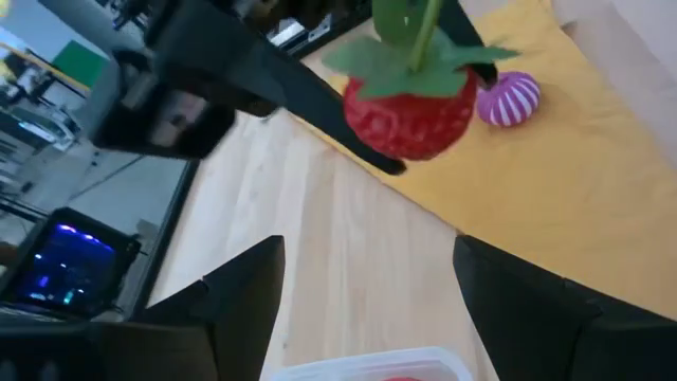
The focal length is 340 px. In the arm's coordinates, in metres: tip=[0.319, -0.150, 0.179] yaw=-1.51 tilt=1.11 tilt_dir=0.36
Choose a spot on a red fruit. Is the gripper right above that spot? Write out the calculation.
Red fruit: at (407, 125)
Where the gripper would land: (494, 367)
Offset right in the image ≈ 0.029 m, ignoring height (the point only appears left of the landing spot because of the viewpoint)
Offset up in the image ≈ 0.008 m
Image right, in the arm's axes = (cos(yaw), sin(yaw)) = (cos(-1.51), sin(-1.51)) = (0.061, -0.998)
Image up, in the arm's axes = (-sin(yaw), cos(yaw)) = (0.998, 0.061)
Move = offset right * image right + offset up * image up = 0.029 * (0.061, -0.998) + 0.008 * (0.998, 0.061) = (0.010, -0.028) m
Goal = tip + move = (0.319, -0.150) + (0.010, -0.028) = (0.329, -0.178) m
Distance to move = sqrt(0.010^2 + (-0.028)^2) = 0.030 m
Lined up (within 0.02 m)? 0.030 >= 0.02, so no
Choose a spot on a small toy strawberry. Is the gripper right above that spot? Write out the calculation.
Small toy strawberry: at (409, 94)
Where the gripper would land: (494, 367)
Offset right in the image ≈ 0.032 m, ignoring height (the point only appears left of the landing spot because of the viewpoint)
Offset up in the image ≈ 0.011 m
Image right, in the arm's axes = (cos(yaw), sin(yaw)) = (cos(-1.51), sin(-1.51)) = (0.061, -0.998)
Image up, in the arm's axes = (-sin(yaw), cos(yaw)) = (0.998, 0.061)
Move = offset right * image right + offset up * image up = 0.032 * (0.061, -0.998) + 0.011 * (0.998, 0.061) = (0.013, -0.031) m
Goal = tip + move = (0.319, -0.150) + (0.013, -0.031) = (0.332, -0.181) m
Distance to move = sqrt(0.013^2 + (-0.031)^2) = 0.034 m
Lined up (within 0.02 m)? 0.034 >= 0.02, so no
